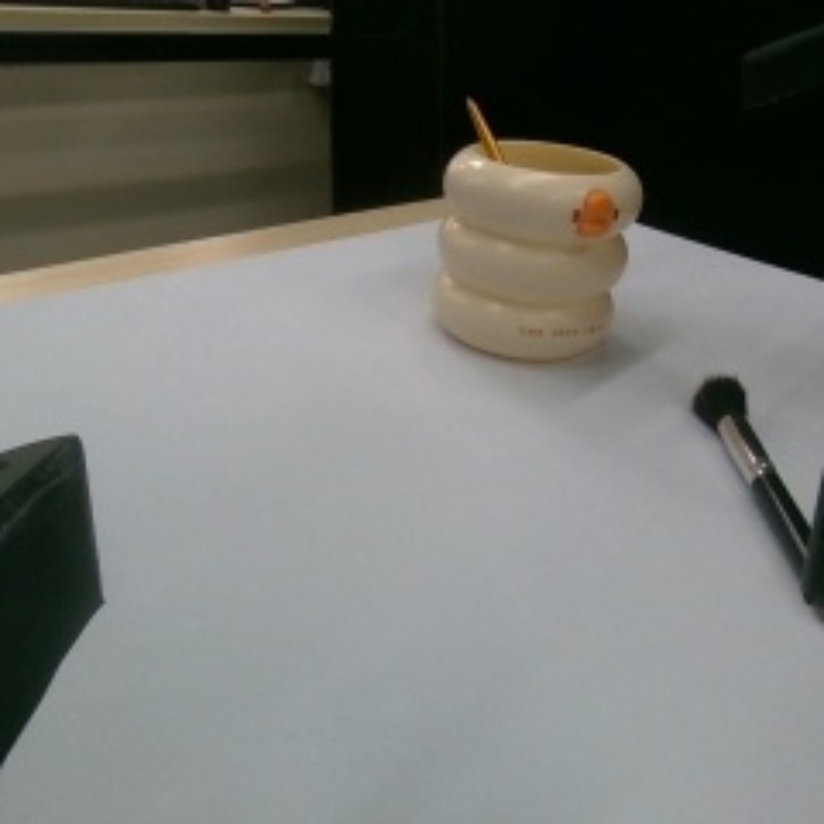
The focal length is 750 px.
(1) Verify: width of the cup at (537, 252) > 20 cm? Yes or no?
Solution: No.
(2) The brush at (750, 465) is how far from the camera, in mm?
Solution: 310 mm.
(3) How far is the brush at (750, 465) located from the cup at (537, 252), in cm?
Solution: 13.8 cm.
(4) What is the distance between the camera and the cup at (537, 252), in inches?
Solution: 14.4 in.
